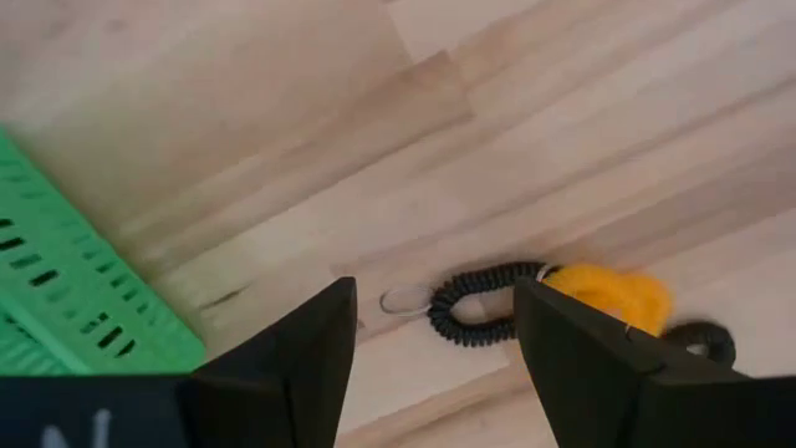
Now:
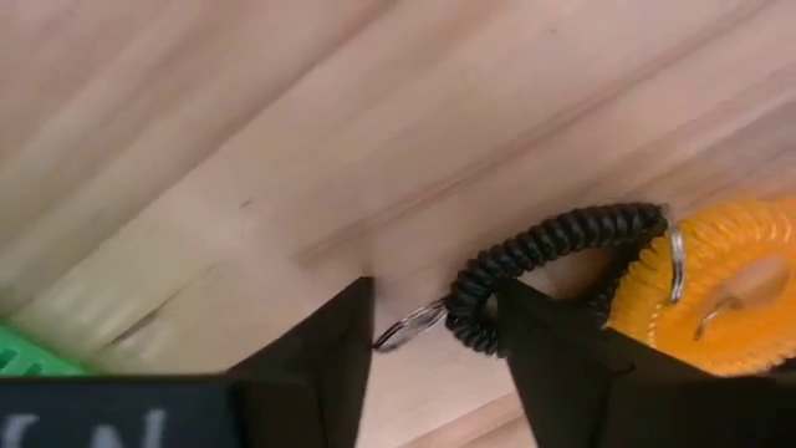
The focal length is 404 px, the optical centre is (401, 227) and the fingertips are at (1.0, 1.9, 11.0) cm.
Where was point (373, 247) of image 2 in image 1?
[385, 267]
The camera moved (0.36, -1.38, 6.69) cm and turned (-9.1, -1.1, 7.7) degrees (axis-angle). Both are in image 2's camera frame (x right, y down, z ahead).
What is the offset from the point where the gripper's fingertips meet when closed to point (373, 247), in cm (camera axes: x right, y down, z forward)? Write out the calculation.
Match in image 1: (385, 267)
Lens distortion: small
With the camera's turn undone = (385, 267) rotated by (9.1, 1.1, -7.7) degrees = (394, 204)
Parallax in y = 204 - 247 = -43 px
Pixels from centre = 204 - 227 = -23 px
Depth = (focal length · move down - pixels from centre · move ahead) / parallax = (404 · (-1.38) - (-23) · 6.69) / (-43) = (-557.52 - (-153.87)) / (-43) = -403.65 / (-43) = 9.4 cm
Right of the camera = (x - centre x) · depth / focal length = (373 - 401) · 9.4 / 404 = -0.7 cm
Down from the camera = (y - centre y) · depth / focal length = (247 - 227) · 9.4 / 404 = 0.5 cm
Offset = (right, down, depth) - fingertips = (-0.7, 0.5, 9.4) - (1.0, 1.9, 11.0) = (-1.7, -1.4, -1.6) cm
Is that point where the fingertips would close? no
